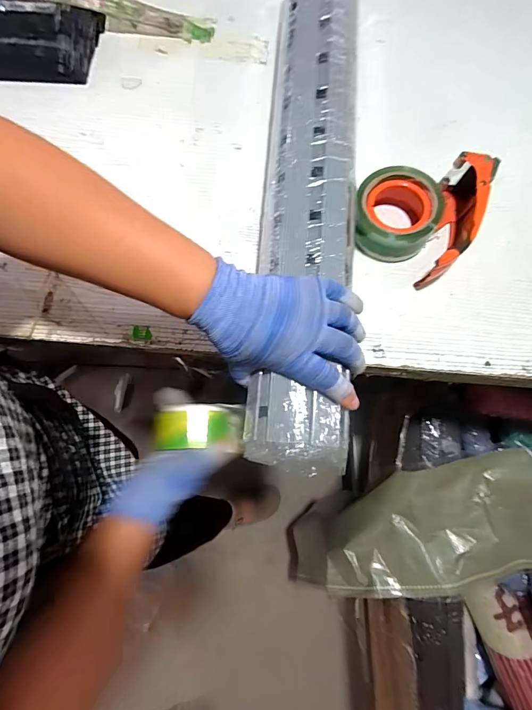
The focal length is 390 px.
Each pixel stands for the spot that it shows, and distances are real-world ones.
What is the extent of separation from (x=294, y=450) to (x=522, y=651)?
74.5cm

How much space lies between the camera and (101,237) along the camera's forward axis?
289 millimetres

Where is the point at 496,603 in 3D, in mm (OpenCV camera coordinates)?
(440, 473, 737)

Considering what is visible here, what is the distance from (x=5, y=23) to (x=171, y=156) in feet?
0.906

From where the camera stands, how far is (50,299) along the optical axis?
448mm

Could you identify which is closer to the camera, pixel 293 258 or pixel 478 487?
pixel 293 258

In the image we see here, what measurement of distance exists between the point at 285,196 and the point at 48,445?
0.353 meters

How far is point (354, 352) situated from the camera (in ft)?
1.115

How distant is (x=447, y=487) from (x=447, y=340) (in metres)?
0.291

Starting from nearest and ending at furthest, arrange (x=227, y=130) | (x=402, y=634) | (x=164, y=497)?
(x=164, y=497), (x=227, y=130), (x=402, y=634)

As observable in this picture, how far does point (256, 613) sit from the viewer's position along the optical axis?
1206 mm

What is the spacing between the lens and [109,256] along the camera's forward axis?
295mm

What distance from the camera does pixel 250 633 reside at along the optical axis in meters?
1.196

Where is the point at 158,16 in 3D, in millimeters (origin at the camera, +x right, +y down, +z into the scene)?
(-149, -468, 535)

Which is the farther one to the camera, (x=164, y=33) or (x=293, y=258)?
(x=164, y=33)

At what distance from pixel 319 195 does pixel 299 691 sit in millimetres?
1551

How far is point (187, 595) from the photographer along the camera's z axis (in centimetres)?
118.0

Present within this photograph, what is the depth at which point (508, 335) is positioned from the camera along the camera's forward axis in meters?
0.448

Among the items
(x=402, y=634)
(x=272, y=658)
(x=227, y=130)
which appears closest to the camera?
(x=227, y=130)

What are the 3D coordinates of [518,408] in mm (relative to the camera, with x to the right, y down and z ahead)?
(494, 104, 754)

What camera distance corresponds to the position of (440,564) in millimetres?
594

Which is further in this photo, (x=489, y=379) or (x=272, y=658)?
(x=272, y=658)

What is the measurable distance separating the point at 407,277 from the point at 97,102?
470mm
